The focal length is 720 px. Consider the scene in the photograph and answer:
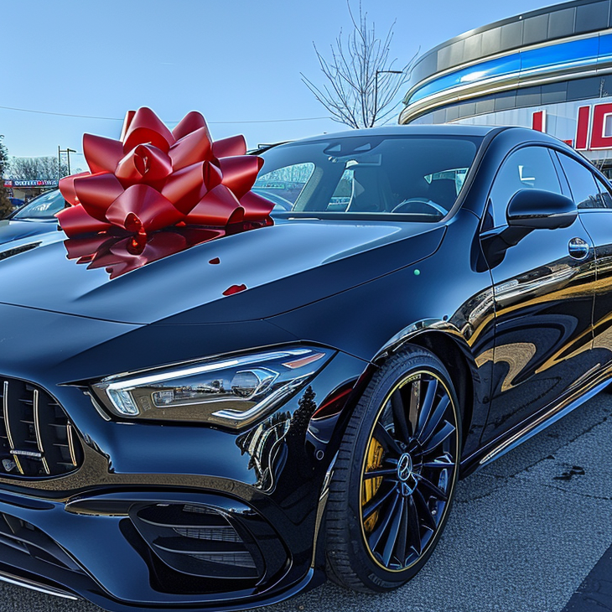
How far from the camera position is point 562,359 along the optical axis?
3163 millimetres

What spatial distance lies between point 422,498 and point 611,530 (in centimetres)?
91

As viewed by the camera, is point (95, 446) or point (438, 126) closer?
point (95, 446)

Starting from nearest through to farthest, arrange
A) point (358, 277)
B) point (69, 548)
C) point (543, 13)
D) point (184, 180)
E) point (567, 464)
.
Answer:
point (69, 548), point (358, 277), point (184, 180), point (567, 464), point (543, 13)

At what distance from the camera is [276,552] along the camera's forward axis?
5.78 ft

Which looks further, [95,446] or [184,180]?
[184,180]

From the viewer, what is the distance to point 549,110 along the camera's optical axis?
19.3 m

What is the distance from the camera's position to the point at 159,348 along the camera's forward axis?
67.8 inches

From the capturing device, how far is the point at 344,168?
325cm

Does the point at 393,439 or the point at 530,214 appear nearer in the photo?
the point at 393,439

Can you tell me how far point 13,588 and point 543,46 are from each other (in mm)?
19979

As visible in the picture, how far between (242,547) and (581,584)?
3.96 feet

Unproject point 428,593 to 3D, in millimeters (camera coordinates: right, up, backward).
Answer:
(379, -890, -2225)

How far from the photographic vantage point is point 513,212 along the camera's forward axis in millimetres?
2746

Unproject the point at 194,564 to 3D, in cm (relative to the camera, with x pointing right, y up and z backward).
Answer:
(-27, -63, -173)

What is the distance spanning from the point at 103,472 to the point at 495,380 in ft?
4.95

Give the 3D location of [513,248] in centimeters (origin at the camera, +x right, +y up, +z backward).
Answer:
(78, 21, -277)

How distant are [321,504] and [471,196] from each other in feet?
4.56

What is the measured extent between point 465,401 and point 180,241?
114cm

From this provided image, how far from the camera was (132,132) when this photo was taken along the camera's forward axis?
2936 millimetres

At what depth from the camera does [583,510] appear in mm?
2862

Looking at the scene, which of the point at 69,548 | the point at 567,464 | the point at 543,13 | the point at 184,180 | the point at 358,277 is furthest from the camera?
the point at 543,13

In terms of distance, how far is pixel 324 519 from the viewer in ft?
6.13
